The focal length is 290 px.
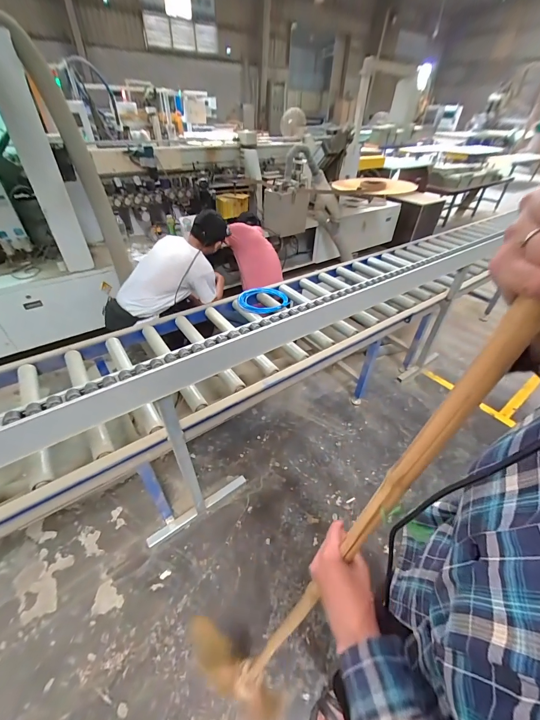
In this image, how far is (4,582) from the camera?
1169 mm

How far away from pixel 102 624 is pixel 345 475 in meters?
1.173

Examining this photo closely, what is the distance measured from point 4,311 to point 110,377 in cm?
172.5

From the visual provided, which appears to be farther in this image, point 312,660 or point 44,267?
point 44,267

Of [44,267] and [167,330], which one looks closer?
[167,330]

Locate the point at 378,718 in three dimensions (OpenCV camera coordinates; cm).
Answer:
(10.3, 33.9, 27.3)

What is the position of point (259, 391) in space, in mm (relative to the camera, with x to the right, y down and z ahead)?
(-40, 124, 1135)

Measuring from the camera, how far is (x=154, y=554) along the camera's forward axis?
122.8 centimetres

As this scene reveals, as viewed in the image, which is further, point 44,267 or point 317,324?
point 44,267

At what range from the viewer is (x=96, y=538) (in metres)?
1.265

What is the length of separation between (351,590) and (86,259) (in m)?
2.296

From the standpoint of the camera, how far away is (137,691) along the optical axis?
94.5 cm

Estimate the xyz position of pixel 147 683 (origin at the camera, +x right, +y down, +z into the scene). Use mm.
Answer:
(-407, 1075, 959)

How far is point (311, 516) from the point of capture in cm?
134.4

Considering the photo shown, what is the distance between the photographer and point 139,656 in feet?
3.299

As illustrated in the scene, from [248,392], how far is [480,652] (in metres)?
0.955

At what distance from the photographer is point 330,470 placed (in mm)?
1539

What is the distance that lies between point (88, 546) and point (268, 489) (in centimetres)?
82.0

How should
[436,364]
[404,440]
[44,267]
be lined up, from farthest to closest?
[436,364] → [44,267] → [404,440]

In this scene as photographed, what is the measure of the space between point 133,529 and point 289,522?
0.706 meters

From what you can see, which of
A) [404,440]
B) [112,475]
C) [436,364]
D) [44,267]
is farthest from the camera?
[436,364]

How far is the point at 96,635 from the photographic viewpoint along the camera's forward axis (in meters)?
1.045

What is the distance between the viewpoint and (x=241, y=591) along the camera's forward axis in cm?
114.3
